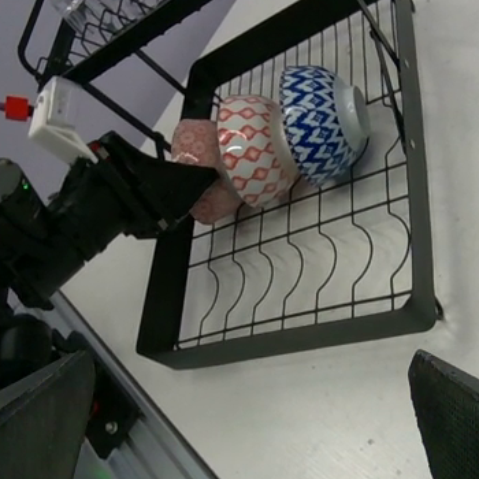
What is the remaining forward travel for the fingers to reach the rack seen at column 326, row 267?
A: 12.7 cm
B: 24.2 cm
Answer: B: 24.2 cm
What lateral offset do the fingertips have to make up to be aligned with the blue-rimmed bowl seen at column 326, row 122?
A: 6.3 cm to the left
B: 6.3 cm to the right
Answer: B: 6.3 cm to the right
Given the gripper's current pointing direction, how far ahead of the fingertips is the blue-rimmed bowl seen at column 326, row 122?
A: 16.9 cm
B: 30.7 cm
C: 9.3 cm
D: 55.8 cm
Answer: B: 30.7 cm
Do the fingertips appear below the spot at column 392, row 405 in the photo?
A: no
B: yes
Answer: A: no
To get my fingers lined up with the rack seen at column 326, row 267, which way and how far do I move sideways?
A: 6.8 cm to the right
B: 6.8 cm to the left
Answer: A: 6.8 cm to the right
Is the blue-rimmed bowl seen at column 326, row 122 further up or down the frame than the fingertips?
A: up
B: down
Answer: A: up
